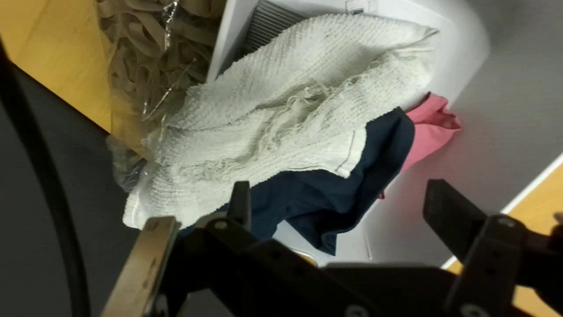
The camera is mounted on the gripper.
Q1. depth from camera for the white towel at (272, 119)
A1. 11.6in

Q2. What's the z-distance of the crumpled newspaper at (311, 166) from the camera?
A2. I can't answer that: there isn't a crumpled newspaper in the photo.

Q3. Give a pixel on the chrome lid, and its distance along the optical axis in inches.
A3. I can't see the chrome lid here.

